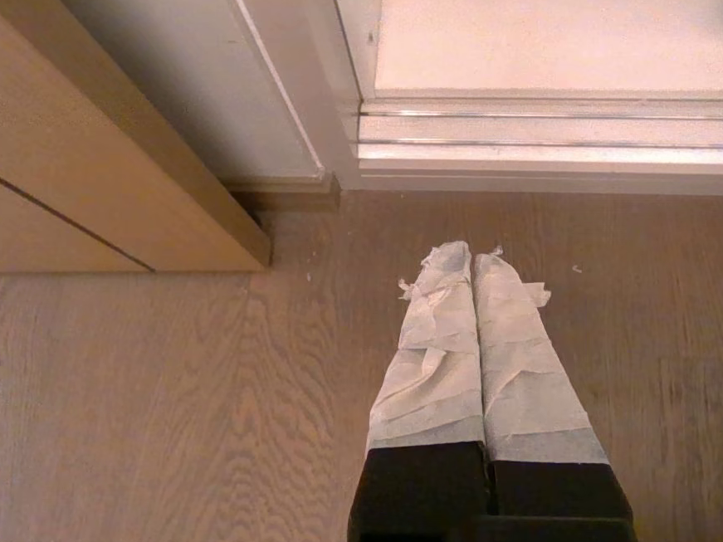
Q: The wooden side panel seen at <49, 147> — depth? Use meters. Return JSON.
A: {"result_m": 0.439}
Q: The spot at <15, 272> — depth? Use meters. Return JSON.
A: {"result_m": 0.770}
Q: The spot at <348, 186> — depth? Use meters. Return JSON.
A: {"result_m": 0.734}
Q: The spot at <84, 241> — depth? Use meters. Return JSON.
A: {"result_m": 0.633}
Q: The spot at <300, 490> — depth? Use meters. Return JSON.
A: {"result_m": 0.635}
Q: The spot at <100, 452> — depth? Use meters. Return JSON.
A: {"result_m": 0.688}
